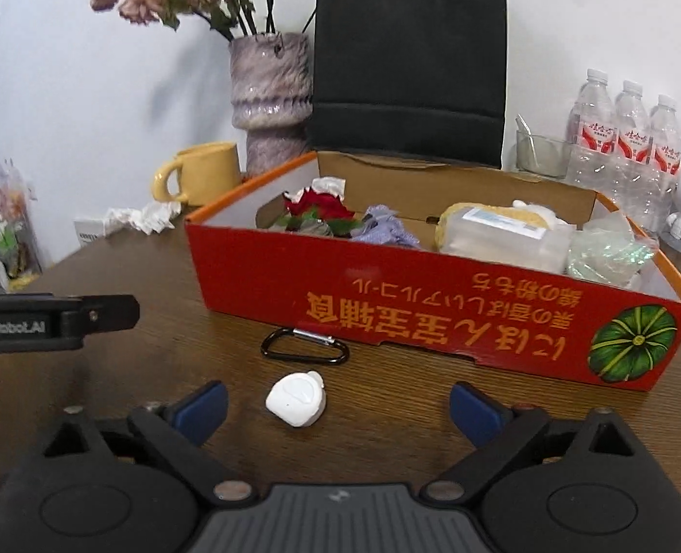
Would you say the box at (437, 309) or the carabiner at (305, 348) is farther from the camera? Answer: carabiner
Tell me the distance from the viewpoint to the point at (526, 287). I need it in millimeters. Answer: 164
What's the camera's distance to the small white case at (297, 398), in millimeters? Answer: 171
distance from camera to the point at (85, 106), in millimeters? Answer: 755
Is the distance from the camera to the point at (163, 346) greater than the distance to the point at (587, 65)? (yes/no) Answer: No.
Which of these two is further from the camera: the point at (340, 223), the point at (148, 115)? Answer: point at (148, 115)
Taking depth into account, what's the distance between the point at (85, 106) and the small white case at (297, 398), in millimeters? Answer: 1071
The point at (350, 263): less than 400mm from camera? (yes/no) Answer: Yes.
